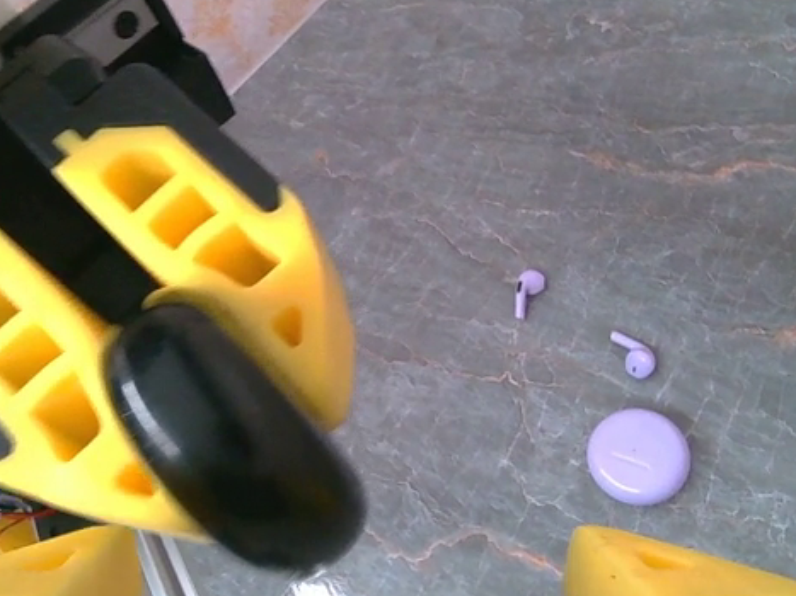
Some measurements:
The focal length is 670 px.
Align with the black case at pixel (232, 448): left or right? Answer in JSON.
Answer:
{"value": "left"}
What is the depth gap between the gripper fingertips and the lilac case at pixel (638, 455), along the approach direction only, in inches? Answer in JSON.
Answer:
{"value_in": 7.9}
Is the lilac case at pixel (638, 455) left or right of the robot hand? Answer in JSON.
Answer:
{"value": "right"}
